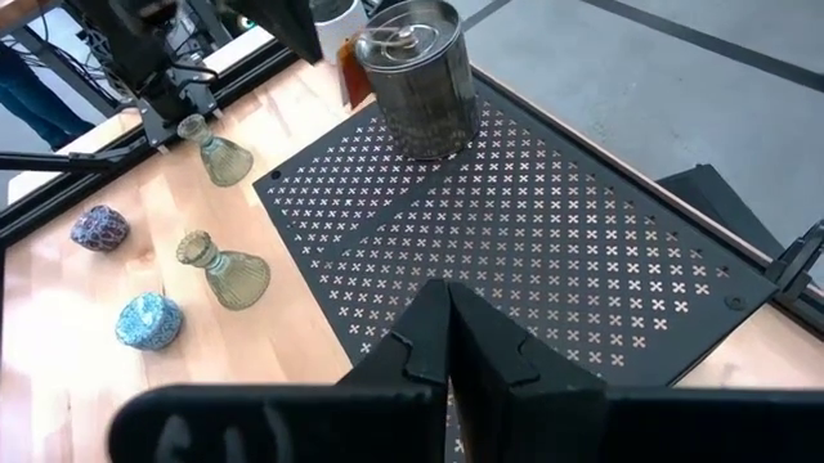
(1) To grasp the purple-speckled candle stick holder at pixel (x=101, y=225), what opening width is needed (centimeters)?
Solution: Approx. 5.9 cm
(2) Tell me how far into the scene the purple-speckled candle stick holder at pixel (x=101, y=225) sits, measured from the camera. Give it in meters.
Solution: Approx. 0.570 m
